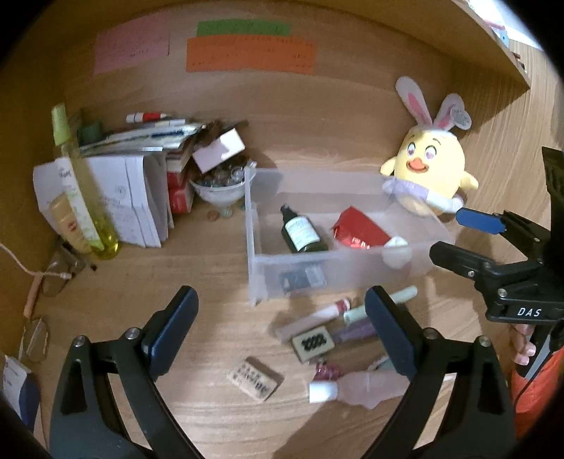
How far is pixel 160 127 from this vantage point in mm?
229

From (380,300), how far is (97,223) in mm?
314

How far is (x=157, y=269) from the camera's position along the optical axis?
240 mm

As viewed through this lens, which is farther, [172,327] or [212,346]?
[212,346]

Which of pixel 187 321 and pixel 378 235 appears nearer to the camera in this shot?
pixel 187 321

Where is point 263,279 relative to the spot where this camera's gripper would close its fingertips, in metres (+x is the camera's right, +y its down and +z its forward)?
(-0.016, 0.011, 0.060)

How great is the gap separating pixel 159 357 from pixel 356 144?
44.4cm

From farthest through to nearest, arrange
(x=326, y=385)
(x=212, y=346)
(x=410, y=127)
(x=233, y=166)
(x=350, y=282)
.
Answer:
1. (x=410, y=127)
2. (x=233, y=166)
3. (x=350, y=282)
4. (x=212, y=346)
5. (x=326, y=385)

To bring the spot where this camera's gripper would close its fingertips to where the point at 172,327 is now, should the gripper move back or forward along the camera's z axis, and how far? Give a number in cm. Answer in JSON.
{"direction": "back", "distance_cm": 5.4}

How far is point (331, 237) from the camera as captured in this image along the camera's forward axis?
0.310m

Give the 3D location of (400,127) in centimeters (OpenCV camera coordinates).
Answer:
(25.4, -21.5, 37.7)

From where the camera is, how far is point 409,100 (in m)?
0.314

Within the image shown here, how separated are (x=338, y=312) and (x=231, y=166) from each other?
0.256 meters

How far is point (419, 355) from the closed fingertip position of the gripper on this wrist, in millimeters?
90

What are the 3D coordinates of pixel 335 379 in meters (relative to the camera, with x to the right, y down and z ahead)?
(0.048, 0.136, 0.156)

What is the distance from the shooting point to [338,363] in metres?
0.176

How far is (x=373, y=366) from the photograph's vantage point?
0.163 meters

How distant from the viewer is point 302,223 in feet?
0.846

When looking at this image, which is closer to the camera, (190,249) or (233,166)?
(190,249)

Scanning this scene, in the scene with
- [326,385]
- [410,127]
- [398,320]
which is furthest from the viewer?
[410,127]

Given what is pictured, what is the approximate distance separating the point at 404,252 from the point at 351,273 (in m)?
0.063

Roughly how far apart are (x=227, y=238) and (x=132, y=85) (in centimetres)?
31.1

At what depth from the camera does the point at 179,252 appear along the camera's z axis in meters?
0.265

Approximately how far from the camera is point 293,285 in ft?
0.690

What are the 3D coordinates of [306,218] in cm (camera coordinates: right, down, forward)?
(3.1, -1.2, 26.7)

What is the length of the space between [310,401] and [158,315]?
0.143m

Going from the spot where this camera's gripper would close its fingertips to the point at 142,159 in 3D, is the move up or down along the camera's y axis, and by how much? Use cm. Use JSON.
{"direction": "up", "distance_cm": 10.6}
